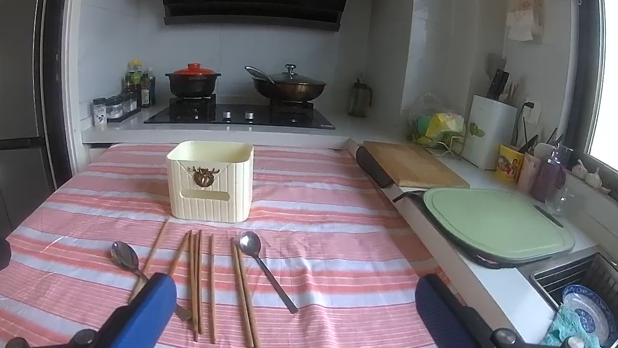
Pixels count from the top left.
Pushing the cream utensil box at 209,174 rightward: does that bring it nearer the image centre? Yes.
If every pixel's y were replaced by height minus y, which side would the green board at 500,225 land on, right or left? Right.
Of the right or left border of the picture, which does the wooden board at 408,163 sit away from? Left.
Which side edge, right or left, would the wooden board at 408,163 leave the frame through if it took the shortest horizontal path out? Right.
